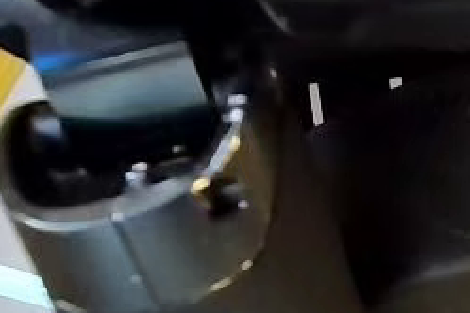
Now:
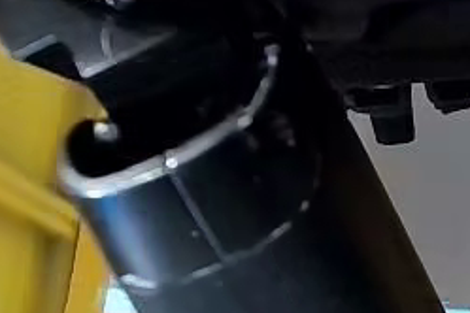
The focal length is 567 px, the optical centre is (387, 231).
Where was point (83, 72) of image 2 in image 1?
on the gripper
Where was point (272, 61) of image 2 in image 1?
on the gripper
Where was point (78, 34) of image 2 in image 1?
on the gripper
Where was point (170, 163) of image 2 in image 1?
moved
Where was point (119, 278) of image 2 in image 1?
on the gripper
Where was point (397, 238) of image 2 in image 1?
on the gripper
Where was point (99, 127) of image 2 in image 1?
on the gripper
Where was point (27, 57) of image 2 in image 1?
on the gripper
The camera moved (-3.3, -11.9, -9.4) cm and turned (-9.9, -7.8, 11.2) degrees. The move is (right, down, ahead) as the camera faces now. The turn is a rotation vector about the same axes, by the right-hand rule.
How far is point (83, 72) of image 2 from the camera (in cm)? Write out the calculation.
Match in image 1: it moves with the camera, so can't triangulate
Depth by eye ≈ 5.6 cm
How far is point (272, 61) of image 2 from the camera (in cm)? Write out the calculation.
Match in image 1: it moves with the camera, so can't triangulate
Depth by eye ≈ 5.6 cm
